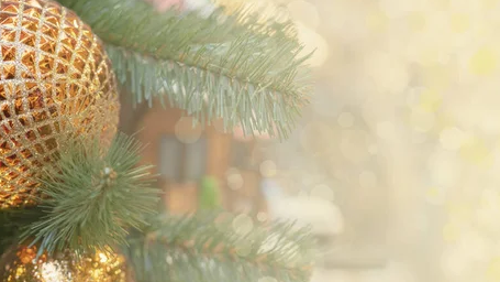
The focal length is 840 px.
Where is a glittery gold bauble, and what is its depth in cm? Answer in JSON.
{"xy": [7, 94], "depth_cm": 37.1}
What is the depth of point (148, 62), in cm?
44.5
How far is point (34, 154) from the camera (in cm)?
38.3
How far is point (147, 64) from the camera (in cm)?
44.5
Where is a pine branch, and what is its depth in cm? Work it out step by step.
Pixel: (226, 257)
Opposite edges: (130, 243), (310, 270)
Size in pixels = sqrt((310 - 130)^2 + (270 - 243)^2) = 182 px
True size: about 10.2 cm
Distance = focal length * true size / size in pixels = 840 * 10.2 / 182 = 47.1 cm
